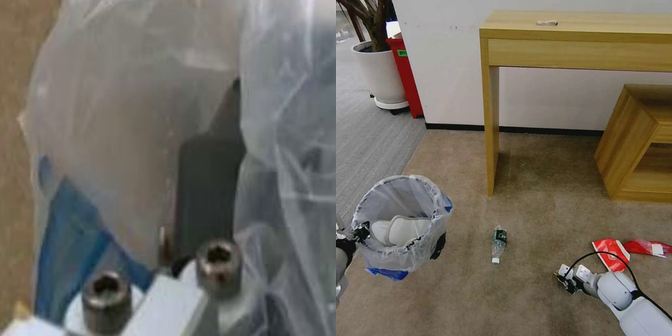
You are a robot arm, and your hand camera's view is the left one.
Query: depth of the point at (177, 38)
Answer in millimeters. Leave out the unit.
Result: 146
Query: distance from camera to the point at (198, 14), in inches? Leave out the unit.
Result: 5.5
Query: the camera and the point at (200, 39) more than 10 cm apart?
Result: Yep.
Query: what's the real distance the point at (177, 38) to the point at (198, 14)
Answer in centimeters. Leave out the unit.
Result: 0.9
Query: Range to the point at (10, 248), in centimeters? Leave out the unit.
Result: 44.2
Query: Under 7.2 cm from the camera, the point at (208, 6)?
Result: Nope.
